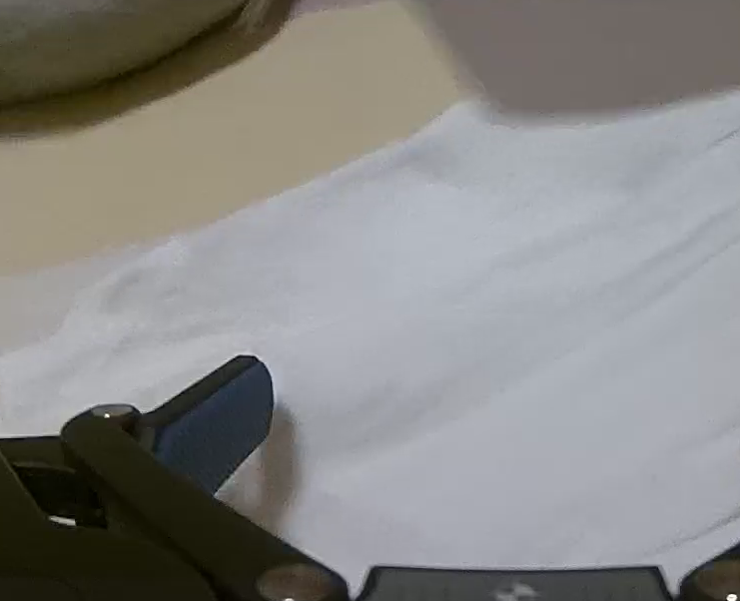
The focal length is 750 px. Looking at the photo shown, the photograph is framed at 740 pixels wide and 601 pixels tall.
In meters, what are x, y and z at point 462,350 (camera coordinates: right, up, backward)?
(0.022, -0.012, -0.179)

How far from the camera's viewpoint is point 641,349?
17.4 cm

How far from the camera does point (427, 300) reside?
0.191 m

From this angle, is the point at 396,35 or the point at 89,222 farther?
the point at 396,35

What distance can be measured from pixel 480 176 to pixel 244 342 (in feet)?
0.296

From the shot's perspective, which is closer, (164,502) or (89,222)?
(164,502)

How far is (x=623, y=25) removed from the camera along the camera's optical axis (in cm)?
30.4

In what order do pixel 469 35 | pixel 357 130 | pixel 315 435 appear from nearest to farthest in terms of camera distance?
pixel 315 435
pixel 357 130
pixel 469 35

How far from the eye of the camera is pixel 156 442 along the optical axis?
10.7 centimetres

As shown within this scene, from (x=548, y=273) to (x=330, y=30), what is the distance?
0.172m

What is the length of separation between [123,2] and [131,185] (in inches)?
2.90

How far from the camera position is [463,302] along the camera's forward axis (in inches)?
7.47

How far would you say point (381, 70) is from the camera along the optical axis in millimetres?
284

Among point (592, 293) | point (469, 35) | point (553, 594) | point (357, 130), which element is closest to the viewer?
point (553, 594)

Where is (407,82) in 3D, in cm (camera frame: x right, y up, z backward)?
(1.3, 8.3, -27.7)

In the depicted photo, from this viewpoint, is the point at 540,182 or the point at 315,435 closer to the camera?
the point at 315,435

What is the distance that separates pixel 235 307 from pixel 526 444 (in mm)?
82

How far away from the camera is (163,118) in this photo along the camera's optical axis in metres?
0.271

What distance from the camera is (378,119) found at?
0.261m

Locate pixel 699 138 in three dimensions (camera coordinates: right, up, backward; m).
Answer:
(0.114, 0.055, -0.236)

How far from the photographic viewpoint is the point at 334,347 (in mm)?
182

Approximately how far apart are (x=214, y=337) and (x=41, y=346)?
1.99 inches
